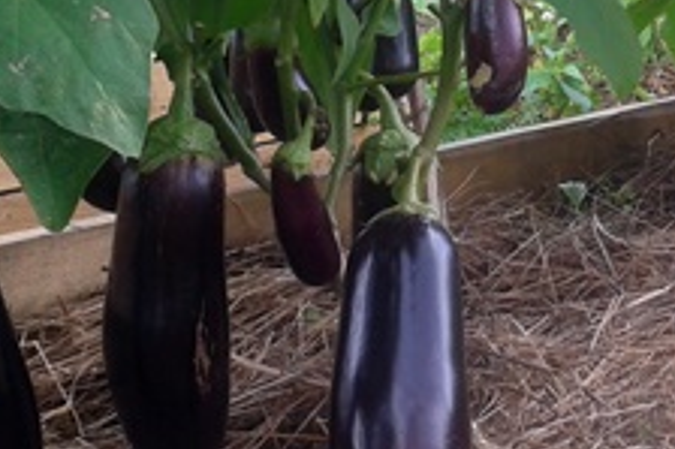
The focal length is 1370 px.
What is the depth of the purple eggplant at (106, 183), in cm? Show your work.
Edge pixels: (112, 153), (100, 210)
Actual size: about 3.6 cm
Size in the image = sqrt((112 - 100)^2 + (210 - 153)^2) = 58 px
Depth = focal length * actual size / size in the image = 1370 * 3.6 / 58 = 85.0 cm
